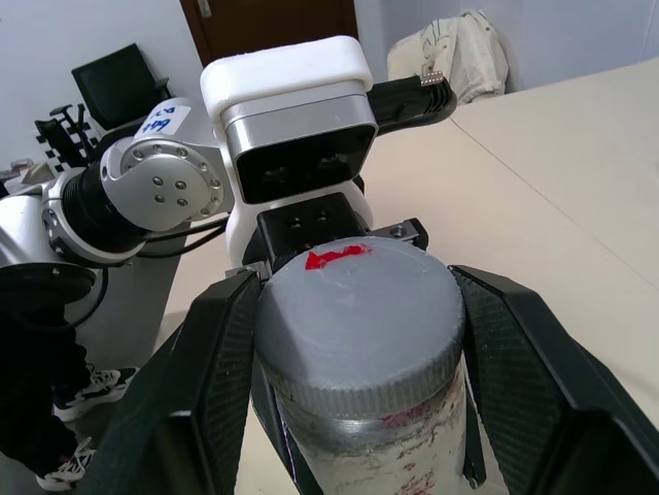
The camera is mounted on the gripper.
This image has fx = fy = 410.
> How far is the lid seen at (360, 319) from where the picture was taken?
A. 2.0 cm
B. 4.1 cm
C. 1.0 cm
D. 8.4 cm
D.
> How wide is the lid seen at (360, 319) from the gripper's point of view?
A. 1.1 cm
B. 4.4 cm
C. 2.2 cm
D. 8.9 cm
B.
